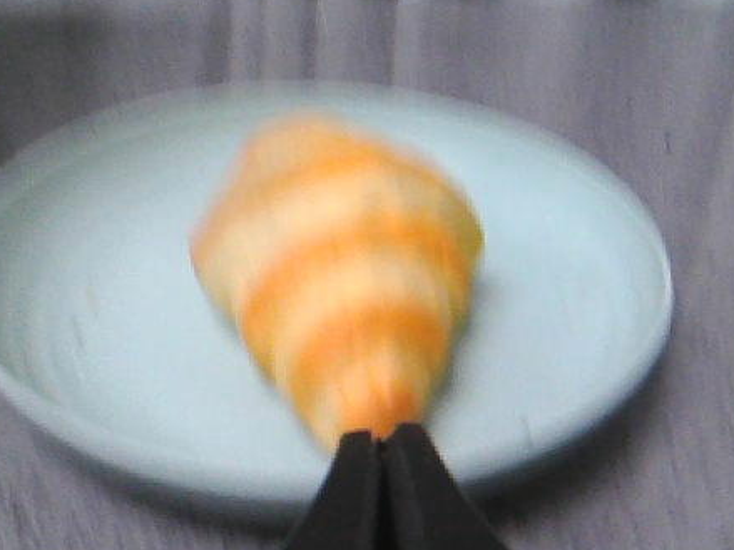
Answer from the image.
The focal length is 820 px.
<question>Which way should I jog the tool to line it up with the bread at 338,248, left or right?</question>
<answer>left</answer>
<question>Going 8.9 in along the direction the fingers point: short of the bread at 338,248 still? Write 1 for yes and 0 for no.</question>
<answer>0</answer>
